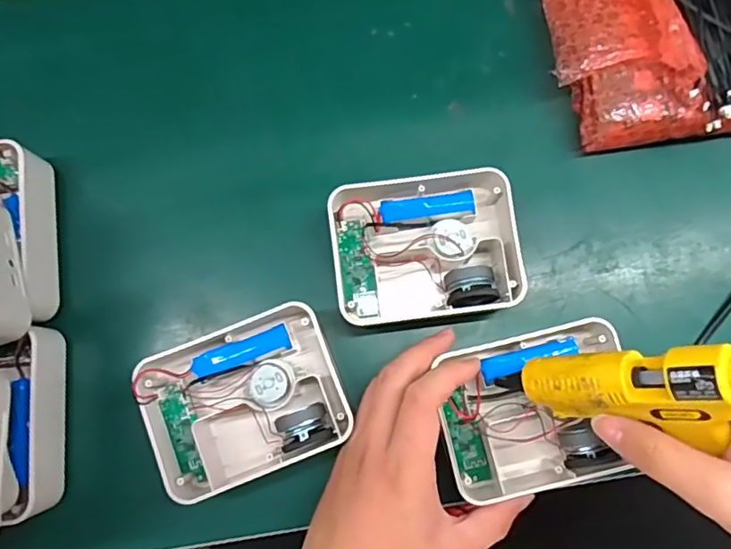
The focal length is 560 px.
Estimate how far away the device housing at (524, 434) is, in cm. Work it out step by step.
Opposite edges: (432, 367), (615, 328)
True span ≈ 12.9 cm
Span in pixels = √((615 - 432)² + (367 - 328)²) = 187 px
Distance = focal length · true span / span in pixels = 560 · 12.9 / 187 = 38.6 cm
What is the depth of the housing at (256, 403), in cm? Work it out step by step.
Opposite edges: (148, 439), (334, 366)
True span ≈ 13.8 cm
Span in pixels = √((334 - 148)² + (439 - 366)²) = 200 px
Distance = focal length · true span / span in pixels = 560 · 13.8 / 200 = 38.6 cm
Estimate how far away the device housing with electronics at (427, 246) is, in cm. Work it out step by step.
Opposite edges: (333, 259), (518, 235)
True span ≈ 13.5 cm
Span in pixels = √((518 - 333)² + (259 - 235)²) = 187 px
Distance = focal length · true span / span in pixels = 560 · 13.5 / 187 = 40.4 cm
